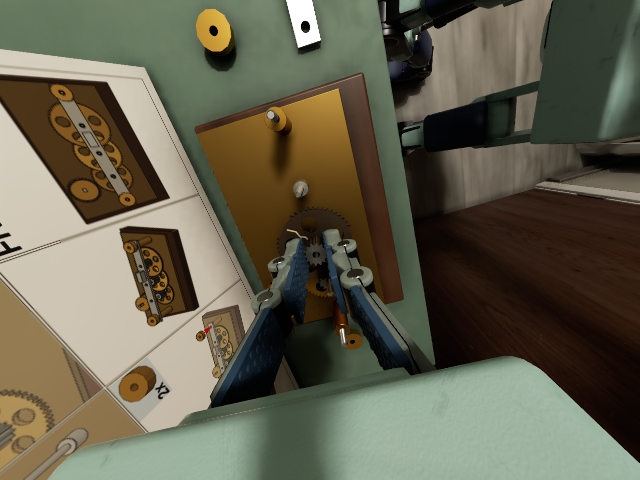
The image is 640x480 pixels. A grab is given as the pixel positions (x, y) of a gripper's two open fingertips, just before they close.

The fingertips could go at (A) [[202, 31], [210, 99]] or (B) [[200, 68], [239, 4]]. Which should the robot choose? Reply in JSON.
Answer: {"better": "B", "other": "finger_hits_object"}

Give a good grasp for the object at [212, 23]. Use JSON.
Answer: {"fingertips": [[200, 61], [239, 13]]}

